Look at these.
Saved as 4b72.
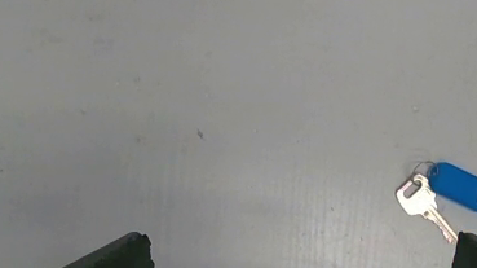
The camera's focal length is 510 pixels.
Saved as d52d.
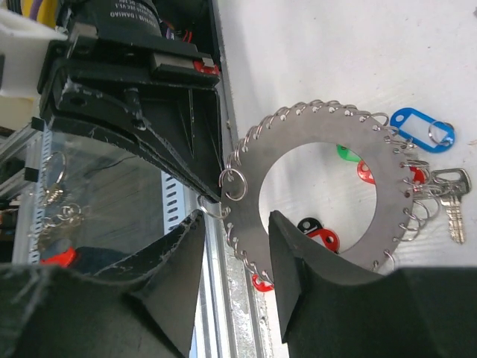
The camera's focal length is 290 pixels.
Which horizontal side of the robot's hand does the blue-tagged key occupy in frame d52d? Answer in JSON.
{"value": "right"}

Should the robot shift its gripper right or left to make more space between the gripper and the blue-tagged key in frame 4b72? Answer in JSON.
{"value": "left"}

